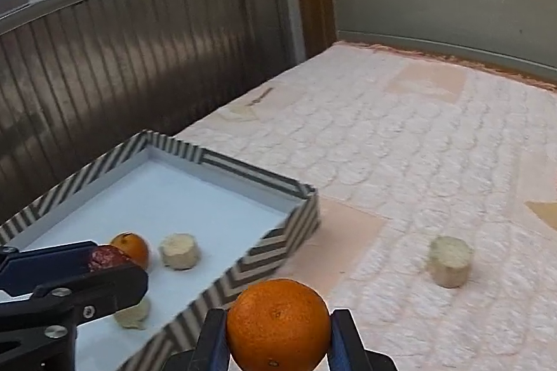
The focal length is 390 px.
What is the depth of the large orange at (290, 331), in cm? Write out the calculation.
Real size ≈ 3.1 cm
Endpoints: (226, 331), (331, 331)
Apparent size = 331 - 226 = 105 px
Distance from the camera = focal length × real size / apparent size = 390 × 3.1 / 105 = 11.5 cm
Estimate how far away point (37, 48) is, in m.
0.40
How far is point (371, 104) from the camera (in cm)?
46.0
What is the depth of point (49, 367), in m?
0.09
